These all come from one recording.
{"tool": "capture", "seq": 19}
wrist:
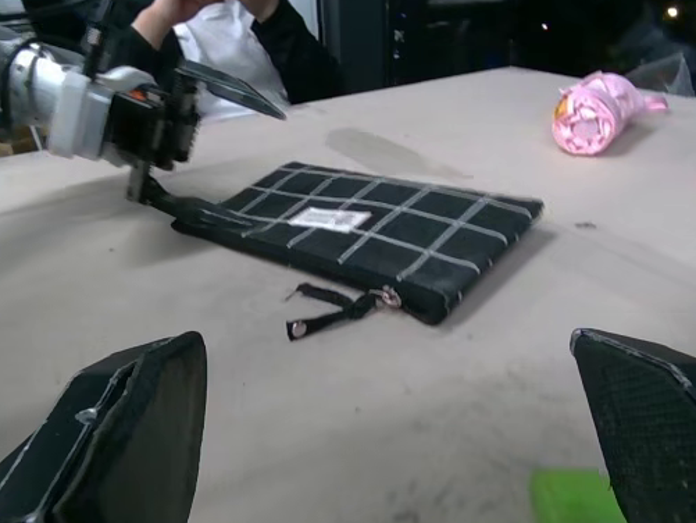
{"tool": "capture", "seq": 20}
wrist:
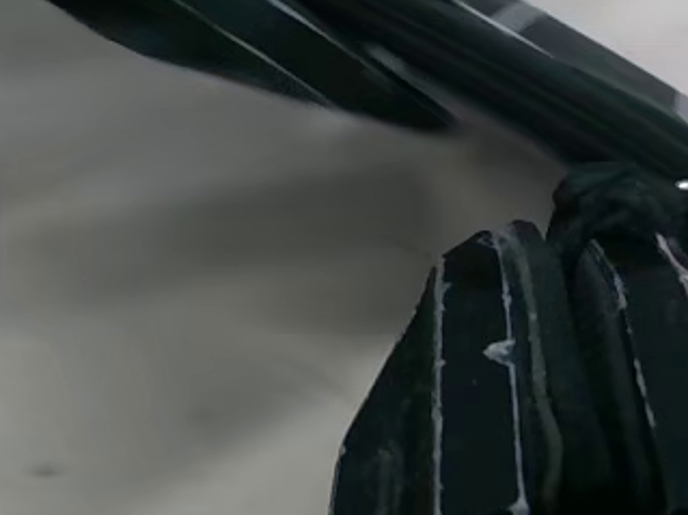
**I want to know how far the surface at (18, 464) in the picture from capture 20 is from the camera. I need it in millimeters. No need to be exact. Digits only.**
139

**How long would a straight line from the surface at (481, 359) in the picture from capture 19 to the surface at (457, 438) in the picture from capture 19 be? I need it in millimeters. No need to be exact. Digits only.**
51

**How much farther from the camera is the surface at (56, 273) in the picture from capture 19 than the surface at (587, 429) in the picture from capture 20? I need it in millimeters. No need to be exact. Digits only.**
283

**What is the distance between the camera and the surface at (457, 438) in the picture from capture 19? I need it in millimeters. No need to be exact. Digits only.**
208

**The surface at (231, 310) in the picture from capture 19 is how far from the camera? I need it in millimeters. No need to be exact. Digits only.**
296

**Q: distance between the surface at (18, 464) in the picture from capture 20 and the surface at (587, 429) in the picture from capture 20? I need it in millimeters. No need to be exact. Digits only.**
103

